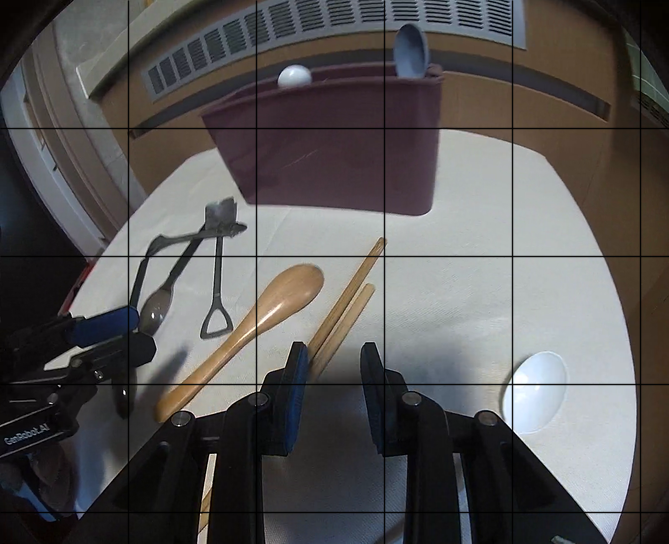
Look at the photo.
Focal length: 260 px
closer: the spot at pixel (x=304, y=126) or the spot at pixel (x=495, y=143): the spot at pixel (x=304, y=126)
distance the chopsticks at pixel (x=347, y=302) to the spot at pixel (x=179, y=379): 0.119 m
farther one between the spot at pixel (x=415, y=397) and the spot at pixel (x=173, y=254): the spot at pixel (x=173, y=254)
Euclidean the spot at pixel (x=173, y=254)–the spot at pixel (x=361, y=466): 0.233 m
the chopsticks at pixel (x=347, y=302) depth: 0.149 m
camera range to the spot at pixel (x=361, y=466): 0.095 m
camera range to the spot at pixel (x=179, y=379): 0.135 m
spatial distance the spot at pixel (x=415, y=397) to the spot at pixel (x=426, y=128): 0.142 m
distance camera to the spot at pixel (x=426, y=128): 0.126 m
